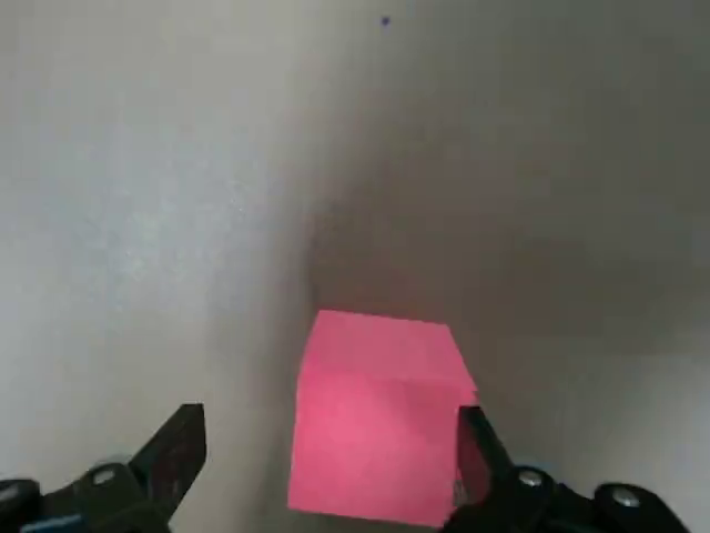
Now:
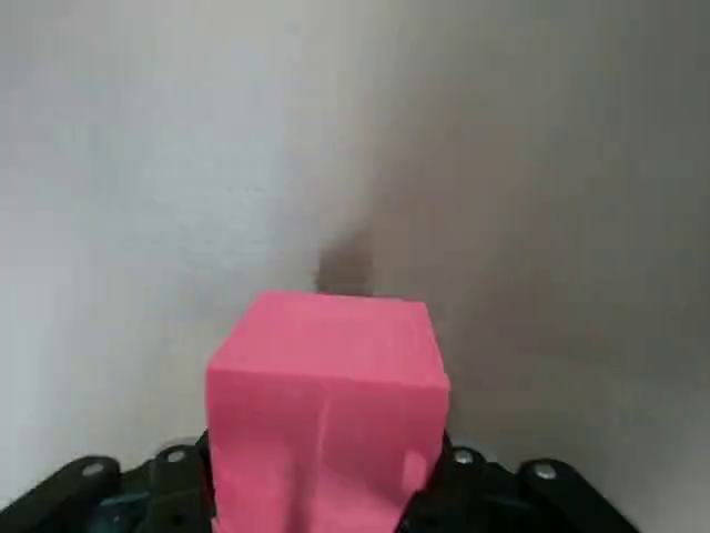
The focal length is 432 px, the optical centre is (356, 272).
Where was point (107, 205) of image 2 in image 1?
[63, 252]
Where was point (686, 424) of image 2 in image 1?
[604, 445]
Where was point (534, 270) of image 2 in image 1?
[470, 311]
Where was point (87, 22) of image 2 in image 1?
[51, 81]
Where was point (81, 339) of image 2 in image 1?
[28, 385]
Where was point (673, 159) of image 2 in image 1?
[580, 216]
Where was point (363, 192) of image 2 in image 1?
[316, 242]
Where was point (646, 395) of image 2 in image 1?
[570, 421]
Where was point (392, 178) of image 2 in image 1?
[342, 229]
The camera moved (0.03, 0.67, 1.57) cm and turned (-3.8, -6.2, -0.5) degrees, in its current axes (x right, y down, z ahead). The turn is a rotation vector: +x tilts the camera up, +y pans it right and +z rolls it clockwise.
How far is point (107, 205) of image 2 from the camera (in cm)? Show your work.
Same point in image 1: (63, 252)
Lens distortion: small
Corrected for the turn = (63, 252) rotated by (3.8, 6.2, 0.5) degrees = (126, 223)
Parallax in x = 126 - 107 = 19 px
Pixels from centre = 126 - 356 = -230 px
Depth = (focal length × move right - pixels from centre × move ahead) / parallax = (432 × 0.03 - (-230) × 1.57) / 19 = (12.96 - (-361.1)) / 19 = 374.06 / 19 = 19.7 cm
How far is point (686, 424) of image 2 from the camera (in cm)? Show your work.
Same point in image 1: (604, 445)
Lens distortion: small
Corrected for the turn = (604, 445) rotated by (3.8, 6.2, 0.5) degrees = (662, 426)
Parallax in x = 662 - 686 = -24 px
Pixels from centre = 662 - 356 = 306 px
Depth = (focal length × move right - pixels from centre × move ahead) / parallax = (432 × 0.03 - 306 × 1.57) / (-24) = (12.96 - 480.42) / (-24) = -467.46 / (-24) = 19.5 cm
